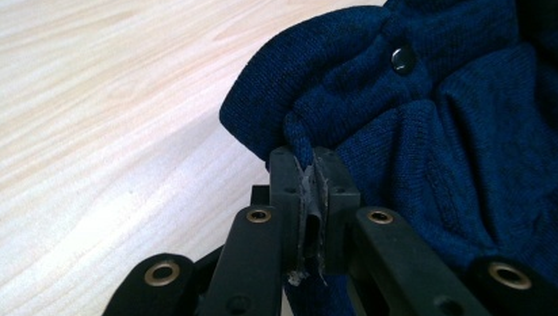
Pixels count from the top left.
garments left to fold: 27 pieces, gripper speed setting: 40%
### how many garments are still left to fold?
27 pieces

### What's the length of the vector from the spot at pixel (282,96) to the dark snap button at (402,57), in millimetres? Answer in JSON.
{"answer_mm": 53}

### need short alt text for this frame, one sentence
A black two-finger gripper at a navy garment with a dark button, on a pale wood-grain surface.

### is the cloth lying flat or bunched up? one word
Bunched

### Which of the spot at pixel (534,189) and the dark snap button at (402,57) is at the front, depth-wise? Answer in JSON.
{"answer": "dark snap button at (402,57)"}

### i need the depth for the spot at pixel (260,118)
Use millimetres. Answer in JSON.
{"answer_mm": 96}

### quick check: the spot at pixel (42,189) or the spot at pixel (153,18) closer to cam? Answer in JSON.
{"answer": "spot at pixel (42,189)"}

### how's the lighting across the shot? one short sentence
The pale surface on the left is brightly lit, while the cloth and gripper are much darker.

